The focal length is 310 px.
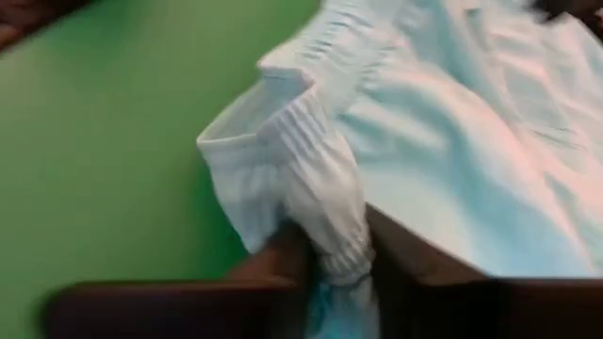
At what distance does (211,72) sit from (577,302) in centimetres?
17.1

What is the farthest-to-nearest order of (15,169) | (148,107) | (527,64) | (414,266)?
1. (527,64)
2. (148,107)
3. (15,169)
4. (414,266)

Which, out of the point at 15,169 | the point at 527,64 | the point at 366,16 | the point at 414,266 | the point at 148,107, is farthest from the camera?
the point at 527,64

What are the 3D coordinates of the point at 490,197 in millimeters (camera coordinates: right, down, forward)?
(110, 16, 176)

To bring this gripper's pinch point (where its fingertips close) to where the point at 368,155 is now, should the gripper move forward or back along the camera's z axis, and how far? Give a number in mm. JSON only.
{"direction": "forward", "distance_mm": 61}

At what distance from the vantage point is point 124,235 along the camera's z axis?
0.405ft

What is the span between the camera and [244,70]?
17.8cm

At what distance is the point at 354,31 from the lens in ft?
0.62

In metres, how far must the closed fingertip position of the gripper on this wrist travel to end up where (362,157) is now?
0.07

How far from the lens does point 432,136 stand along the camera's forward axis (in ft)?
0.59

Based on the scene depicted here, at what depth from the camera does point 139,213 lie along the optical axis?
0.13m

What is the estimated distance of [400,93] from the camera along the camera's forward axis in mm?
185

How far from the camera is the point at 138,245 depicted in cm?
12.4

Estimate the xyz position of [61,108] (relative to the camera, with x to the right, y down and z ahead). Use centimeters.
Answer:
(-10.4, -2.6, 13.2)

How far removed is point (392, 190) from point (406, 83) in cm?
6.9

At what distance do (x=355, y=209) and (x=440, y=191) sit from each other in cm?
10.5

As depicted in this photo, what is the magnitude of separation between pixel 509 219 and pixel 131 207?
0.20m

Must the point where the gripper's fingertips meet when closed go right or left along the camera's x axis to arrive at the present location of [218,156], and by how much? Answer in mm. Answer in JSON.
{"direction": "left", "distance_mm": 44}

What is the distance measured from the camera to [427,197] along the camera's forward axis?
6.78 inches

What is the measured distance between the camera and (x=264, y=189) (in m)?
0.12

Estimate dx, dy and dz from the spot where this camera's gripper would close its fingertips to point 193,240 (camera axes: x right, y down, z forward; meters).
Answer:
(-0.057, 0.012, 0.024)

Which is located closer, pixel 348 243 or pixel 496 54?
pixel 348 243

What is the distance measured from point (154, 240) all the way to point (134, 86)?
0.08m

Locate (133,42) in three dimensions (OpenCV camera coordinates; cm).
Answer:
(-8.6, -6.5, 15.7)

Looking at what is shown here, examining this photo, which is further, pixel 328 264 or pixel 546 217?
pixel 546 217

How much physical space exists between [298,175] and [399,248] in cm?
3.9

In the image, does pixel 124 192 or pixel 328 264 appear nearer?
pixel 328 264
